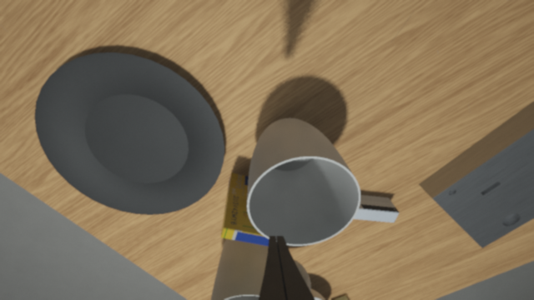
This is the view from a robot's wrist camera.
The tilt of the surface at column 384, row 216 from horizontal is 1 deg.
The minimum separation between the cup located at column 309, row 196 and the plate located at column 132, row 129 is 3.5 cm.
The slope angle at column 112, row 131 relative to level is 0 deg.
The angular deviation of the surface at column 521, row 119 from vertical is 0 deg.
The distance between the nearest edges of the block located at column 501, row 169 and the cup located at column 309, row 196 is 14.6 cm.
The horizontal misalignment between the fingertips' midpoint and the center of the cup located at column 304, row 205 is 5.0 cm.
